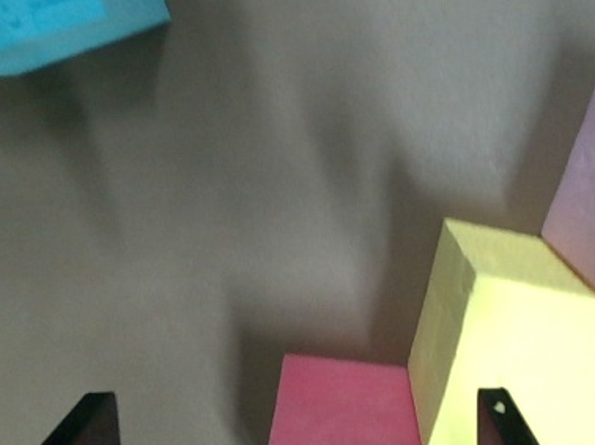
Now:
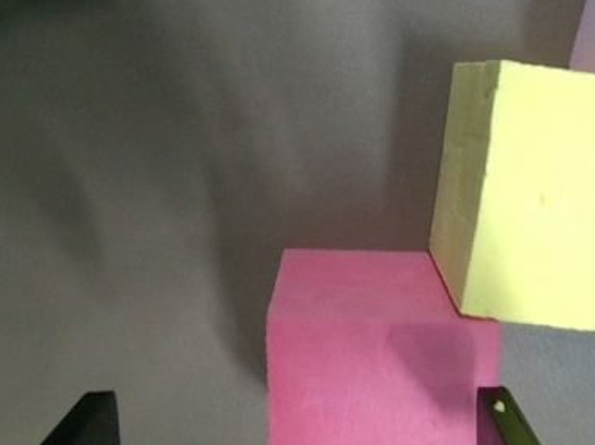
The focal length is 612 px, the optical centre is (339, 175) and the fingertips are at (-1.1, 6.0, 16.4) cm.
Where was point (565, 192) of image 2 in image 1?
[518, 375]
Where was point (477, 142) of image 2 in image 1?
[453, 319]
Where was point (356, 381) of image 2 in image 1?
out of view
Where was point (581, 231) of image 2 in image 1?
[528, 405]
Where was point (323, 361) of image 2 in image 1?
out of view
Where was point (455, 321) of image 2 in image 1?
out of view
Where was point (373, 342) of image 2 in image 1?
out of view
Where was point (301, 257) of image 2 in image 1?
[299, 367]
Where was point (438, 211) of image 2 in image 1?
[418, 339]
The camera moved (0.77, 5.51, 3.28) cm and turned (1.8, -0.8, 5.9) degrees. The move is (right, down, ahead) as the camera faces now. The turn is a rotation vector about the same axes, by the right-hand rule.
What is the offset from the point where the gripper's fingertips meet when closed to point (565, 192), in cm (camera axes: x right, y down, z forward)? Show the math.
Match in image 1: (518, 375)
Lens distortion: small
Without the rotation = (518, 375) rotated by (-1.8, 0.8, -5.9) degrees = (550, 377)
Disparity in y = 377 - 192 = 185 px
Pixels from centre = 377 - 175 = 202 px
Depth = (focal length * move down - pixels from centre * move ahead) / disparity = (612 * 5.51 - 202 * 3.28) / 185 = (3372.12 - 662.56) / 185 = 2709.56 / 185 = 14.6 cm
Right of the camera = (x - centre x) * depth / focal length = (565 - 339) * 14.6 / 612 = 5.4 cm
Down from the camera = (y - centre y) * depth / focal length = (192 - 175) * 14.6 / 612 = 0.4 cm
From the fingertips = (right, down, depth) - fingertips = (5.4, 0.4, 14.6) - (-1.1, 6.0, 16.4) = (6.5, -5.6, -1.8) cm
Would the fingertips close on that exact spot? no
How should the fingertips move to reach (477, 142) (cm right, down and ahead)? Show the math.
Match in image 1: (453, 319)
Lens distortion: small
Without the rotation = (453, 319) rotated by (-1.8, 0.8, -5.9) degrees = (478, 327)
Disparity in y = 327 - 142 = 185 px
Pixels from centre = 327 - 175 = 152 px
Depth = (focal length * move down - pixels from centre * move ahead) / disparity = (612 * 5.51 - 152 * 3.28) / 185 = (3372.12 - 498.56) / 185 = 2873.56 / 185 = 15.5 cm
Right of the camera = (x - centre x) * depth / focal length = (477 - 339) * 15.5 / 612 = 3.5 cm
Down from the camera = (y - centre y) * depth / focal length = (142 - 175) * 15.5 / 612 = -0.8 cm
From the fingertips = (right, down, depth) - fingertips = (3.5, -0.8, 15.5) - (-1.1, 6.0, 16.4) = (4.6, -6.8, -0.9) cm
Would the fingertips close on that exact spot? no
